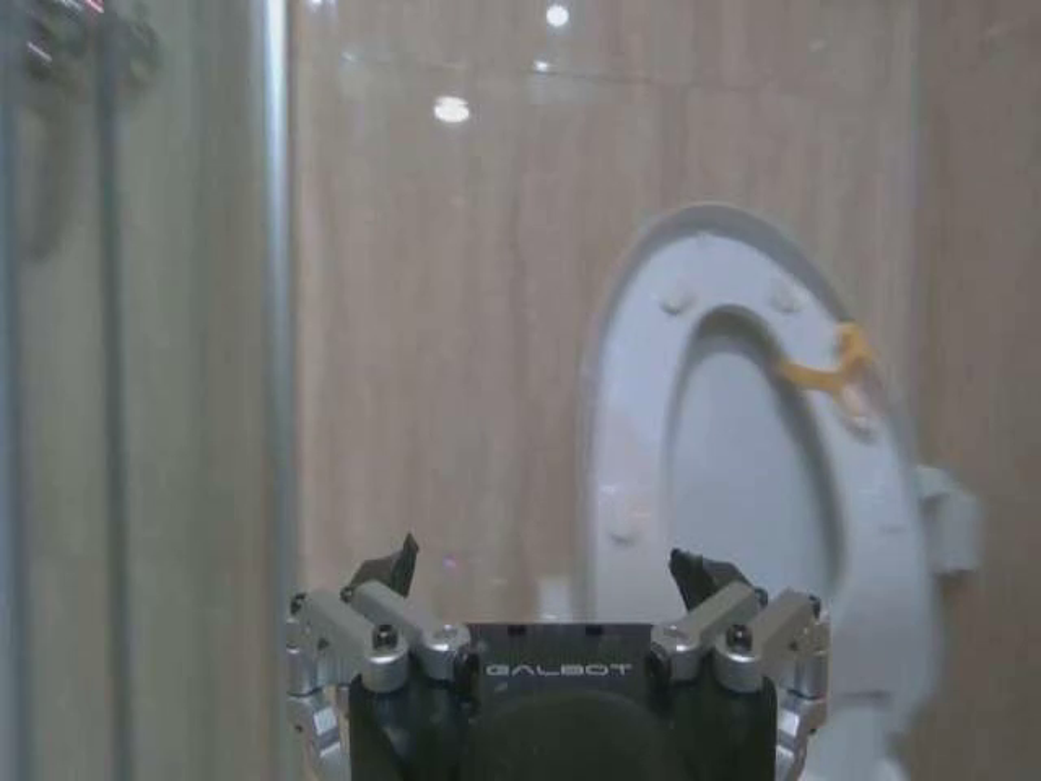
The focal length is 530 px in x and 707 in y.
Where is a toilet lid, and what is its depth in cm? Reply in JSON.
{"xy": [732, 451], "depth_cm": 61.8}
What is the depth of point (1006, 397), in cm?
75.1
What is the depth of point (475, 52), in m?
0.829
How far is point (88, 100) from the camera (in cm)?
70.1
